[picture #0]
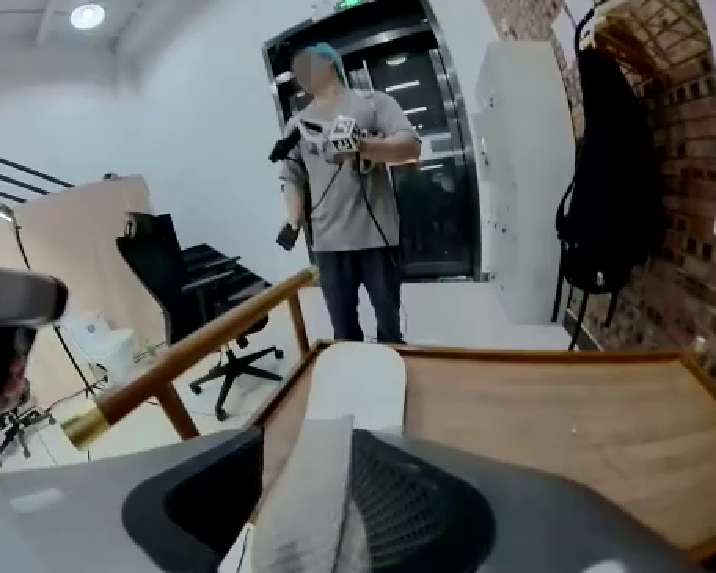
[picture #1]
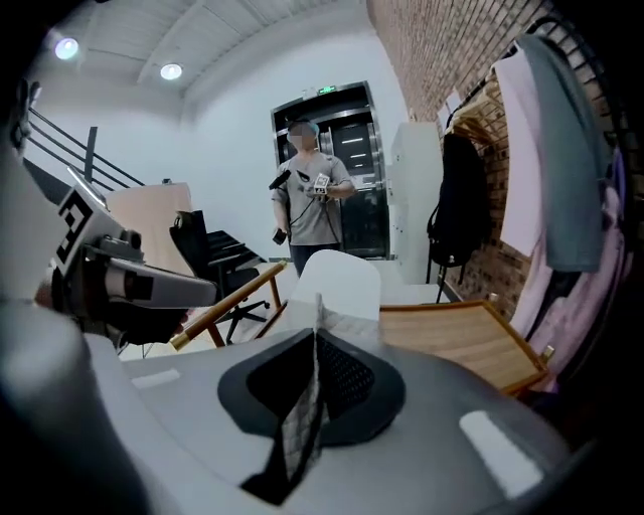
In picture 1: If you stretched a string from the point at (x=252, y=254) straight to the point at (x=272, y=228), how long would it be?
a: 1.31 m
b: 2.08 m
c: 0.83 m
c
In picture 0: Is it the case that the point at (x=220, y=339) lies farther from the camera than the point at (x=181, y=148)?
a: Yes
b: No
b
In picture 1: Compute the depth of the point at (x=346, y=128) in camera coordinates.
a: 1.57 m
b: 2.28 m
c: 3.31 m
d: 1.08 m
b
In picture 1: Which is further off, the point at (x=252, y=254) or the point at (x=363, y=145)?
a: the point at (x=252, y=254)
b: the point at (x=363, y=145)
a
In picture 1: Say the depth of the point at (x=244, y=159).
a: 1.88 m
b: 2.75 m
b
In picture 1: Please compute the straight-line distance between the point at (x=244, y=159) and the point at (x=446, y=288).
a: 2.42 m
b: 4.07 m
b
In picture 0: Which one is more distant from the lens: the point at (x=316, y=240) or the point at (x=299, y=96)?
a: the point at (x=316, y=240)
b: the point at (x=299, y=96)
b
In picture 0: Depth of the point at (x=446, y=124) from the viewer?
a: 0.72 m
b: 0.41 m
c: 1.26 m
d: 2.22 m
d
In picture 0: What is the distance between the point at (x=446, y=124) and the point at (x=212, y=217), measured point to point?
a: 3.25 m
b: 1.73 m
a
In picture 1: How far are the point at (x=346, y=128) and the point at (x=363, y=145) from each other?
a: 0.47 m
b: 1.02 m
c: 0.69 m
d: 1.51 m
a
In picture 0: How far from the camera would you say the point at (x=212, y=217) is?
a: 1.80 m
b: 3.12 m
b
